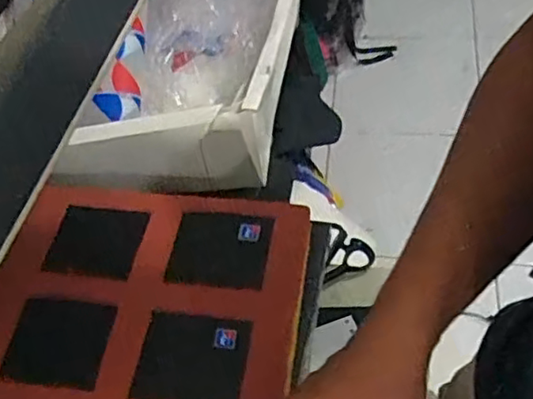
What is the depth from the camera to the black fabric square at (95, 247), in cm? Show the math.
Edges: (42, 268), (148, 213)
Actual span across the line of sight ≈ 12.7 cm
Apparent span = √((148 − 42)² + (268 − 213)²) = 119 px
Focal length ≈ 620 px
Depth = focal length × actual span ÷ apparent span = 620 × 12.7 ÷ 119 = 66.2 cm
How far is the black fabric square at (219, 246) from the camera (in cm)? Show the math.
Edges: (171, 251), (269, 250)
Actual span across the line of sight ≈ 10.1 cm
Apparent span = √((269 − 171)² + (251 − 250)²) = 98 px
Depth = focal length × actual span ÷ apparent span = 620 × 10.1 ÷ 98 = 63.9 cm
